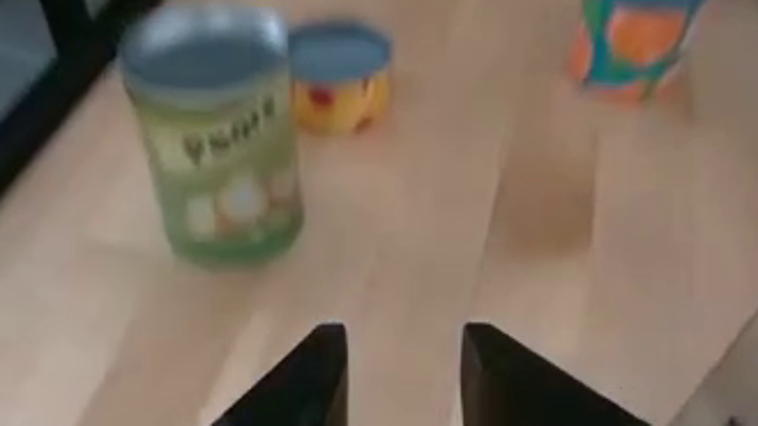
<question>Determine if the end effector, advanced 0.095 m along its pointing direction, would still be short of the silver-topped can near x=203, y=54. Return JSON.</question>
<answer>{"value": true}</answer>
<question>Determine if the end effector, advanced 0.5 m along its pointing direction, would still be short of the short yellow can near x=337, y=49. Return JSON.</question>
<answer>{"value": false}</answer>
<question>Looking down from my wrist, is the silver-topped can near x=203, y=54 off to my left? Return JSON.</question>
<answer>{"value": true}</answer>
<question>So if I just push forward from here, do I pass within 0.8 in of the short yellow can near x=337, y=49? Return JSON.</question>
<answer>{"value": true}</answer>
